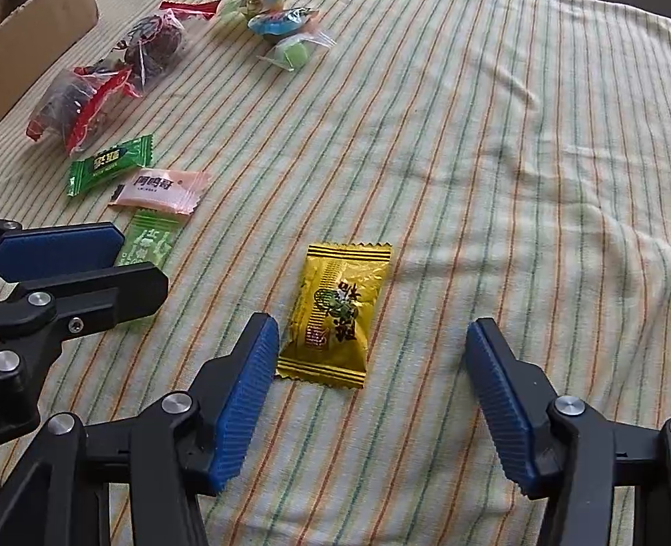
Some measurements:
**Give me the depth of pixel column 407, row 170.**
159 mm.

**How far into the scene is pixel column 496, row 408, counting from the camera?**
91 mm.

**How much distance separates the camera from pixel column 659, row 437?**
65 mm.

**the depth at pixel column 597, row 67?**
181 mm.

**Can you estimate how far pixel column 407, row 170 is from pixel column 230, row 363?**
104 mm.

